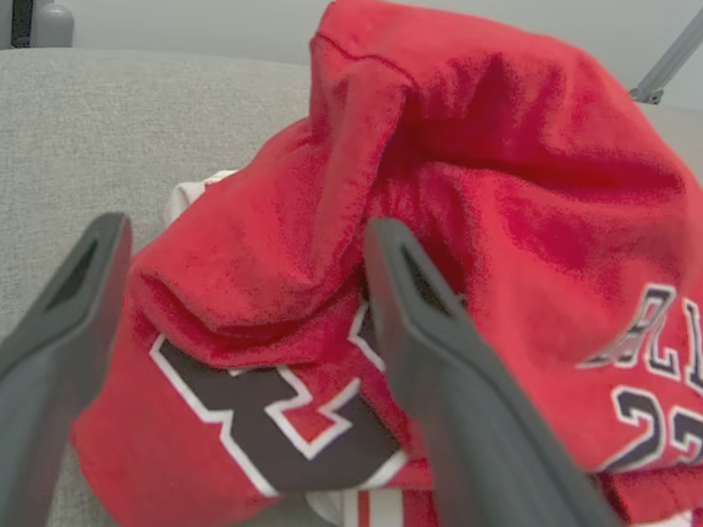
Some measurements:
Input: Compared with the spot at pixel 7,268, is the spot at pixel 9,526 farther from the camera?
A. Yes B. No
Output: B
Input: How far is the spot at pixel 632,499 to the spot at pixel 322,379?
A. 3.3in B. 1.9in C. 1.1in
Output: A
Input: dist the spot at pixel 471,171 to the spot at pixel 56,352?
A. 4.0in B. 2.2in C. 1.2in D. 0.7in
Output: A
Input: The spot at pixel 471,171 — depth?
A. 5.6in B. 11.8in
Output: A
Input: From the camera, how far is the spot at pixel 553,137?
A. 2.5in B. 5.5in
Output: B
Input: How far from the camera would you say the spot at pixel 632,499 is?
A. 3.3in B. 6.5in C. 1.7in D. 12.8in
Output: B
